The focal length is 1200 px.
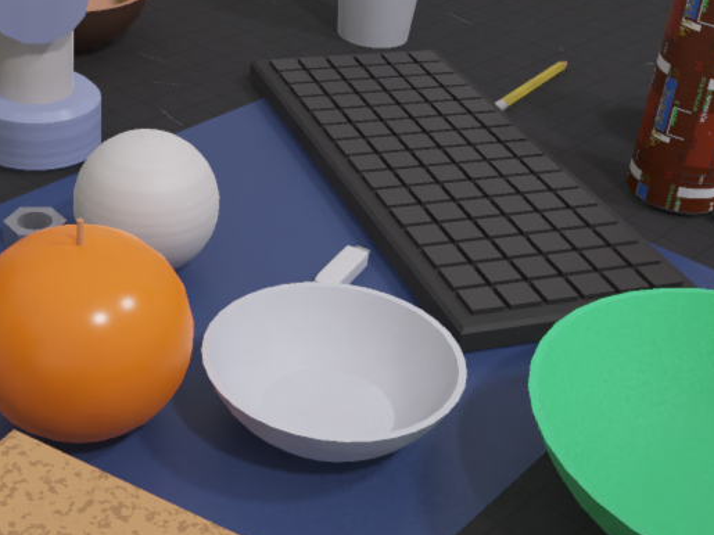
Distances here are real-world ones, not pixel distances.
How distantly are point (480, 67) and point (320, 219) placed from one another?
25.1cm

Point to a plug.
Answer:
[344, 266]

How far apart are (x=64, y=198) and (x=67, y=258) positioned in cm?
19.6

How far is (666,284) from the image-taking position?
571 millimetres

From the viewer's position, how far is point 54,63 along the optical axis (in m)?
0.61

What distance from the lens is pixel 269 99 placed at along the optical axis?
28.67 inches

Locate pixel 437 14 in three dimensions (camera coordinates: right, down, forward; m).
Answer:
(0.060, -0.188, 0.900)

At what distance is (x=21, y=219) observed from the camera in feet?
1.86

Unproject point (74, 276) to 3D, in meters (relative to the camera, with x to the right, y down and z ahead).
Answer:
(-0.099, 0.003, 0.416)

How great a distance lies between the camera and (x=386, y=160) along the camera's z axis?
2.128 ft

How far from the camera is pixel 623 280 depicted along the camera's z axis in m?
0.57

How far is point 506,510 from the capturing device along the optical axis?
0.45 meters

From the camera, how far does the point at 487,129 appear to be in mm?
701

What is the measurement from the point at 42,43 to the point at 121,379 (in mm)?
254

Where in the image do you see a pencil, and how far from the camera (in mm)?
(531,85), 787 mm

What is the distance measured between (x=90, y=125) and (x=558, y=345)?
0.960 feet
